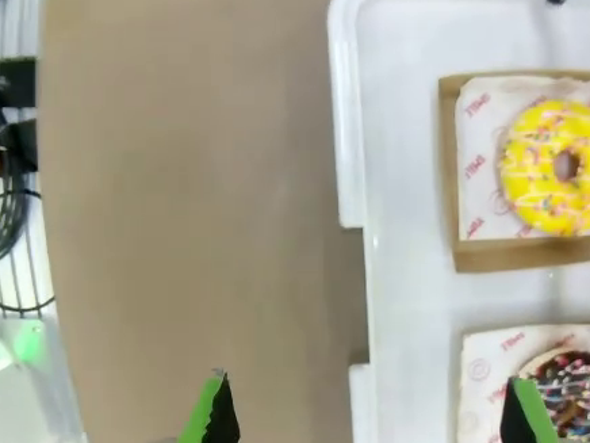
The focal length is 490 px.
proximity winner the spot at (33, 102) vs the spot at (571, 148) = the spot at (571, 148)
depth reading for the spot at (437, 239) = 33.6 cm
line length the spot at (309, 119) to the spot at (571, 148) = 18.4 cm
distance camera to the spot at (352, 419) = 33.5 cm
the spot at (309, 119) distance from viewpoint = 34.2 cm
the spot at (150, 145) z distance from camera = 35.5 cm
